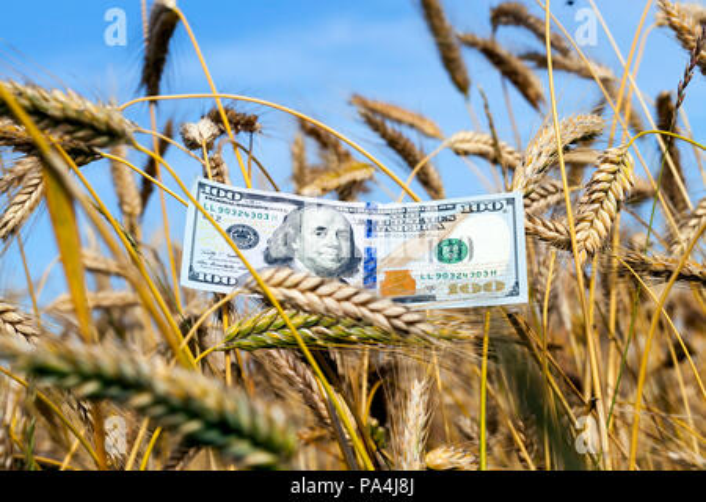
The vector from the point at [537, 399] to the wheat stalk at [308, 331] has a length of nine centimetres.
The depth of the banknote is forty-four centimetres.
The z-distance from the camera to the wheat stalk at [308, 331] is thirty-eight centimetres.
